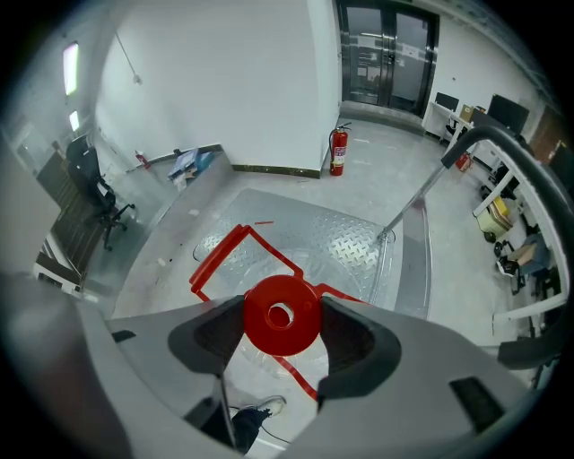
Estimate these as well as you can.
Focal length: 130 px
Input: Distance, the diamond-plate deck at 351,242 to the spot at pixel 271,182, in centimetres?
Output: About 94.7 centimetres, straight-line.
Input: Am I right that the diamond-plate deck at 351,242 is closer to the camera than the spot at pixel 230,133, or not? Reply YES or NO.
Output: YES
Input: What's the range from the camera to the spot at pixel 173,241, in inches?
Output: Roughly 40.1 inches from the viewpoint.
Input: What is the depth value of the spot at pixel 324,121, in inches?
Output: Estimated at 35.9 inches.
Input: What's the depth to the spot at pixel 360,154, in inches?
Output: It's 53.0 inches away.
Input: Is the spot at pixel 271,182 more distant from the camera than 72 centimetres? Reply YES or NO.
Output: YES
